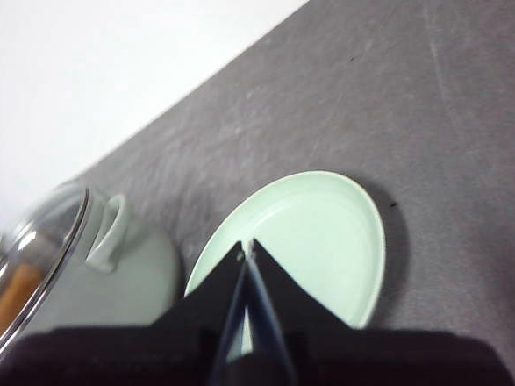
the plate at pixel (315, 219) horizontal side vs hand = Right
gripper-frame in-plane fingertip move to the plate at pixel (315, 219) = Right by 6 cm, down by 9 cm
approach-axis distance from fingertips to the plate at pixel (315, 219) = 20 cm
